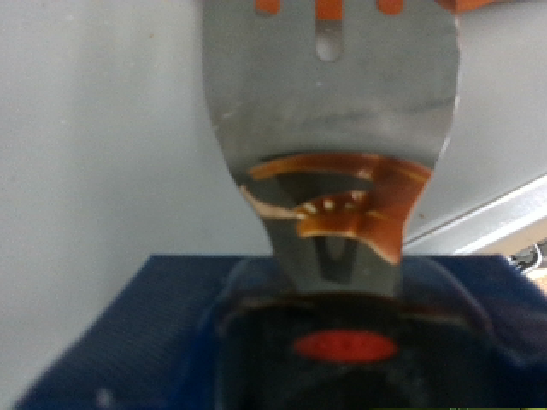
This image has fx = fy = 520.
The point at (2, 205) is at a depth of 14.1 centimetres.
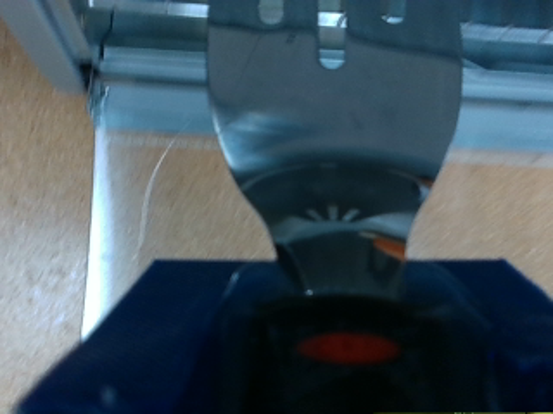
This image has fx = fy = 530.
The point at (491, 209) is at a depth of 36.2 centimetres.
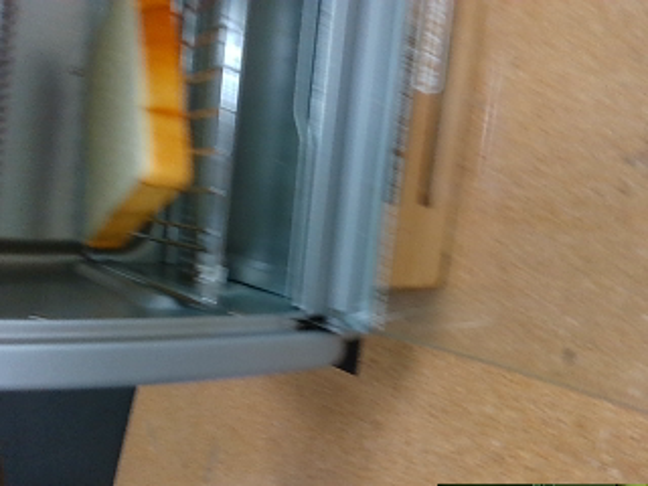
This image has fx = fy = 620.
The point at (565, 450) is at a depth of 27.4 centimetres.
